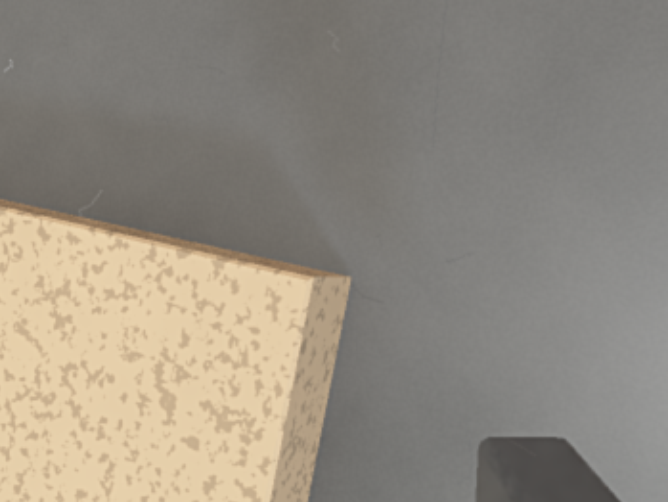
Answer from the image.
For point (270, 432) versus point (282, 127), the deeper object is point (282, 127).
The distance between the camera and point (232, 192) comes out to 21.0 cm.
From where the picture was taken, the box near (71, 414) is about 19.3 cm away.
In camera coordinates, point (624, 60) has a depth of 18.4 cm.
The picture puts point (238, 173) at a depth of 21.0 cm.
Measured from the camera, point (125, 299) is 18.9 cm away.
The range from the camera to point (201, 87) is 21.3 cm.
